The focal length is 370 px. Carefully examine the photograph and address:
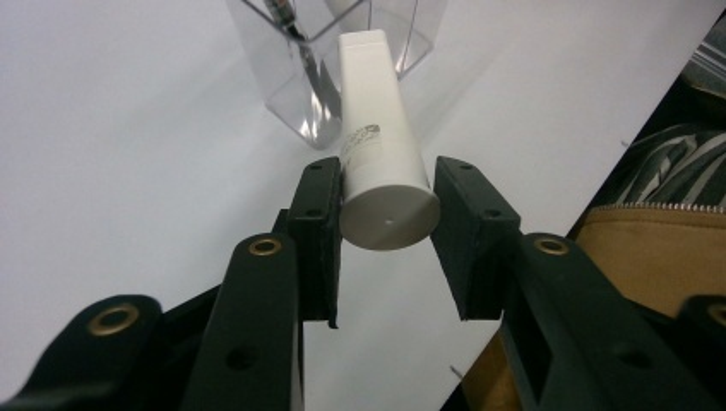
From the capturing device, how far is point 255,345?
0.172ft

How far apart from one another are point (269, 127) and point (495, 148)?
15.8cm

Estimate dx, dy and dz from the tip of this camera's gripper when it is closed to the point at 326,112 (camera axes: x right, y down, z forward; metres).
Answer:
(-0.031, -0.060, 0.101)

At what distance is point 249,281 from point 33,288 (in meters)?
0.237

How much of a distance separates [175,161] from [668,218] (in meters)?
0.320

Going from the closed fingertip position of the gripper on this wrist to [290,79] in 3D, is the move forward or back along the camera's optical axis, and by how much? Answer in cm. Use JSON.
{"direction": "forward", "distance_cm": 8.0}

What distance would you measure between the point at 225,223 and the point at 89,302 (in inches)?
3.49

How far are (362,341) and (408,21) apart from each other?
0.186 metres

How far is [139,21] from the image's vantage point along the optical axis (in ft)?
0.932

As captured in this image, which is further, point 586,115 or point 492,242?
point 586,115

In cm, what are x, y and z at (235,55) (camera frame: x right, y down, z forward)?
(-9.4, -11.1, 27.6)

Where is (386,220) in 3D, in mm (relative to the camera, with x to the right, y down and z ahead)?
(6, 4, 91)

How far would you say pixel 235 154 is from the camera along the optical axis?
0.250m

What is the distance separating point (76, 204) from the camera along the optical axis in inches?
9.29

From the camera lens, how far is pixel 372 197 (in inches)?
3.44

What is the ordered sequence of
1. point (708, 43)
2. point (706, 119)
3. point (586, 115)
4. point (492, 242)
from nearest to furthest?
point (492, 242) < point (586, 115) < point (708, 43) < point (706, 119)

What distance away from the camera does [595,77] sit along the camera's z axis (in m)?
0.279

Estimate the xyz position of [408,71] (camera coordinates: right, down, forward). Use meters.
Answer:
(0.034, -0.097, 0.269)

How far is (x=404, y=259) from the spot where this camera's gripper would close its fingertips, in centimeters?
12.2

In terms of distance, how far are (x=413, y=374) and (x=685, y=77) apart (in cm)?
38.4

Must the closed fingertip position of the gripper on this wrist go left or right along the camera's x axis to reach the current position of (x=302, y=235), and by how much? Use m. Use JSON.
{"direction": "left", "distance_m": 0.023}

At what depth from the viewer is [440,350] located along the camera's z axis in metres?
0.213

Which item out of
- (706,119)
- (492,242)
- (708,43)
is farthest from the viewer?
(706,119)

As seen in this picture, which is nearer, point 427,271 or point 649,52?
point 427,271

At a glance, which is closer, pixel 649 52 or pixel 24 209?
pixel 24 209

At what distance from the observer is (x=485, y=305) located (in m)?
0.079

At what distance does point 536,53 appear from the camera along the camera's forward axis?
284mm
